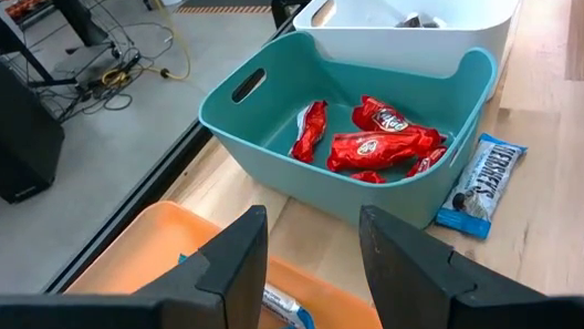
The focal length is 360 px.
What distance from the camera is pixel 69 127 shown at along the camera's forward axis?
2.399 m

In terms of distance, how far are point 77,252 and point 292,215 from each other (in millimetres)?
195

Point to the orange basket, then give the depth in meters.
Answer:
[146,254], 0.255 meters

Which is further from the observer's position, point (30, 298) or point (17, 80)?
point (17, 80)

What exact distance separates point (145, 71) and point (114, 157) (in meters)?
0.975

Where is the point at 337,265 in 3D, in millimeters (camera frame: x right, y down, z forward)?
(32, 71, 256)

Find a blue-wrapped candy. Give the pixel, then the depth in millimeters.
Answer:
[284,309], 214 millimeters

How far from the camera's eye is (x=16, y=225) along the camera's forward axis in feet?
5.961

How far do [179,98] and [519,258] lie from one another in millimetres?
2276

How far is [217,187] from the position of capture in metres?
0.346

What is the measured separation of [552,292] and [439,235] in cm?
6.7

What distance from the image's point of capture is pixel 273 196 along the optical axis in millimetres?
317

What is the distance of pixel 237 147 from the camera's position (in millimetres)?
273

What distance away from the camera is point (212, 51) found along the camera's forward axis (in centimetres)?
260.8

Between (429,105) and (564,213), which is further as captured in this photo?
(429,105)

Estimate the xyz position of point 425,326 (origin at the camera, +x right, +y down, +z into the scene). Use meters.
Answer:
(0.025, 0.030, 0.069)

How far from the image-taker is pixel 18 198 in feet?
6.359

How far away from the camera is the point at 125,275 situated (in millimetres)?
246

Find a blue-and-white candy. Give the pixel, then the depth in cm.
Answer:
(483, 181), 25.4 cm

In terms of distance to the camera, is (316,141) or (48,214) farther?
(48,214)
